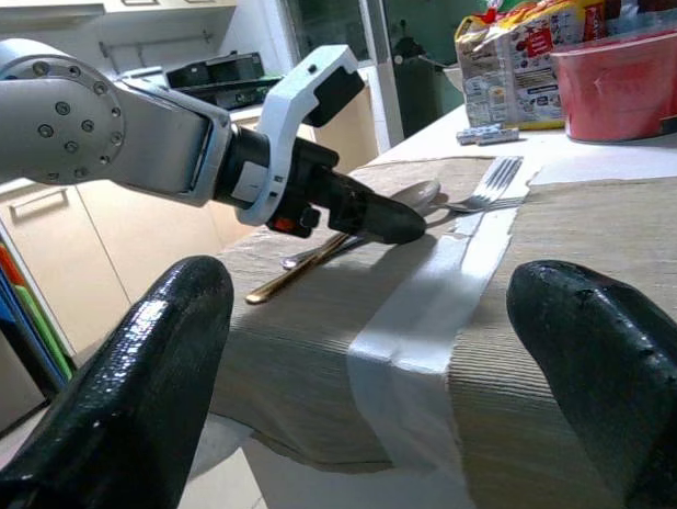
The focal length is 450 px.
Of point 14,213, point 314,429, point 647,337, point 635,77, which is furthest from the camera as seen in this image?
point 14,213

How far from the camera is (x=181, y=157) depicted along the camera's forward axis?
0.226 meters

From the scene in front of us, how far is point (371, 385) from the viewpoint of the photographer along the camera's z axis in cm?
19.1

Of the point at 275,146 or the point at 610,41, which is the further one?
the point at 610,41

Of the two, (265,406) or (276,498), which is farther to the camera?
(276,498)

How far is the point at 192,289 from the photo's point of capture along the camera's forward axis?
80 mm

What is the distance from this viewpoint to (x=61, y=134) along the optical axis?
0.601ft

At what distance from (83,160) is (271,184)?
0.089 meters

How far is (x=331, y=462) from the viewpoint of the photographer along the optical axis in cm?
23.8

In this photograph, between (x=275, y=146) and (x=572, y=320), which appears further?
(x=275, y=146)

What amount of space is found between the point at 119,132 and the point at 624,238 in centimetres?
25.0

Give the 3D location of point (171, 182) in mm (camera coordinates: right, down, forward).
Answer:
(-87, -37, 230)

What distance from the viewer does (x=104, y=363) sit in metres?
0.062

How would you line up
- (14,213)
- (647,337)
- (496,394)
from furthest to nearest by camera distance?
1. (14,213)
2. (496,394)
3. (647,337)

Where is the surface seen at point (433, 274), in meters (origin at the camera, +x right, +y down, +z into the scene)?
(0.050, 0.011, 0.236)

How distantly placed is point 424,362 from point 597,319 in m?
0.108

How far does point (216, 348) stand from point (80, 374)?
31mm

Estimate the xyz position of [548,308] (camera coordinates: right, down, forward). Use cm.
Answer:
(4.0, 1.0, 8.4)

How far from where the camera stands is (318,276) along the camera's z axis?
0.874ft

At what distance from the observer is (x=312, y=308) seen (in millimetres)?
232

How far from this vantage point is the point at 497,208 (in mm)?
295

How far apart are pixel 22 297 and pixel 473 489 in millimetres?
1435

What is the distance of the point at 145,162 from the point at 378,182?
0.805ft
